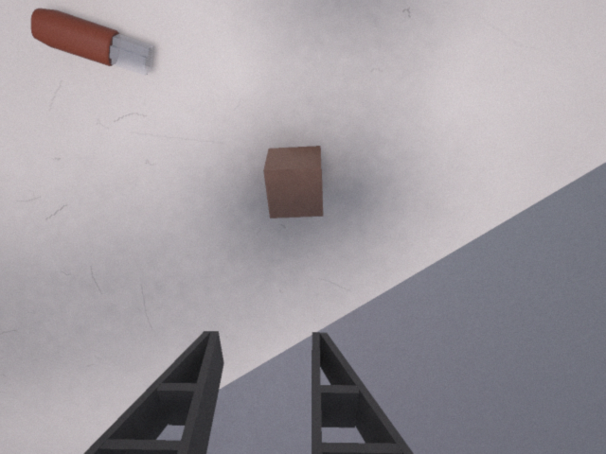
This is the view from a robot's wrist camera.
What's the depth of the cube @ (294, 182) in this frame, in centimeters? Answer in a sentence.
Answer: The estimated depth of the cube @ (294, 182) from the camera is 19.0 cm.
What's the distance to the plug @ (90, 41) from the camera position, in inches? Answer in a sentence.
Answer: The plug @ (90, 41) appears at a camera distance of 6.6 in.
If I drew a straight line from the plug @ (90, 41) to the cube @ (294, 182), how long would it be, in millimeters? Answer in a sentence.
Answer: The plug @ (90, 41) and the cube @ (294, 182) sit about 102 mm from each other.
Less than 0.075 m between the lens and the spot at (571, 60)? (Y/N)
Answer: N
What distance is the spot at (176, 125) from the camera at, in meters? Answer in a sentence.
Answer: Looking through the camera, the spot at (176, 125) is about 0.203 m away.
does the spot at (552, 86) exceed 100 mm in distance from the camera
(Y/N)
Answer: Y
